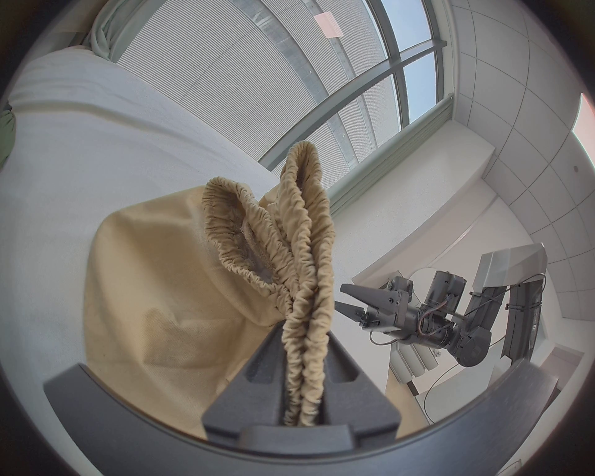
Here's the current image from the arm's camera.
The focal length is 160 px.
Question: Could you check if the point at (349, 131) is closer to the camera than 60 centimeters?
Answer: no

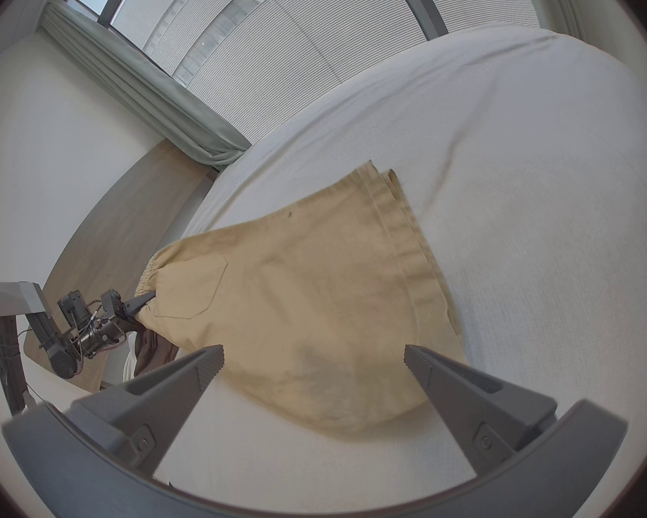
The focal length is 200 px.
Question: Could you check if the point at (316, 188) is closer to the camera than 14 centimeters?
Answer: no

